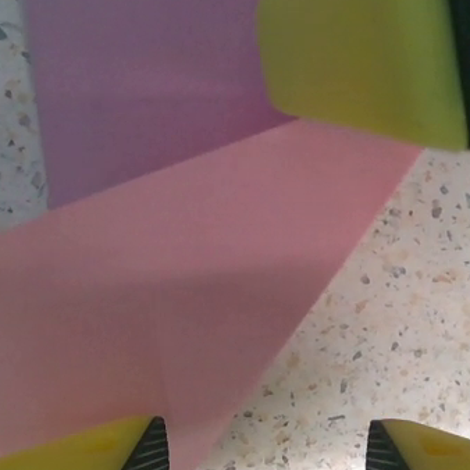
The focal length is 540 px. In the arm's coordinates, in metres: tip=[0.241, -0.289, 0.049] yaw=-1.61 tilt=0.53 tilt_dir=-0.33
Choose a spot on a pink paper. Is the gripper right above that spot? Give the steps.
Pink paper: pixel (150, 298)
Going straight down, the gripper lands at: (241, 391)
Error right in the image: about -0.022 m
Error up in the image: about 0.022 m
Image right, in the arm's axes = (cos(yaw), sin(yaw)) = (cos(-1.61), sin(-1.61)) = (-0.039, -0.999)
Image up, in the arm's axes = (-sin(yaw), cos(yaw)) = (0.999, -0.039)
Move = error right * image right + error up * image up = -0.022 * (-0.039, -0.999) + 0.022 * (0.999, -0.039) = (0.023, 0.021) m
Target = tip + move = (0.241, -0.289) + (0.023, 0.021) = (0.264, -0.268) m
Distance to move = sqrt(0.023^2 + 0.021^2) = 0.031 m
Lined up (within 0.02 m)? 0.031 >= 0.02, so no
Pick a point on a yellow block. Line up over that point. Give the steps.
Yellow block: pixel (353, 24)
Going straight down, the gripper lands at: (241, 391)
Error right in the image: about 0.003 m
Error up in the image: about 0.056 m
Image right, in the arm's axes = (cos(yaw), sin(yaw)) = (cos(-1.61), sin(-1.61)) = (-0.039, -0.999)
Image up, in the arm's axes = (-sin(yaw), cos(yaw)) = (0.999, -0.039)
Move = error right * image right + error up * image up = 0.003 * (-0.039, -0.999) + 0.056 * (0.999, -0.039) = (0.056, -0.005) m
Target = tip + move = (0.241, -0.289) + (0.056, -0.005) = (0.297, -0.294) m
Distance to move = sqrt(0.056^2 + (-0.005)^2) = 0.056 m
Already lined up (within 0.02 m)? 0.056 >= 0.02, so no
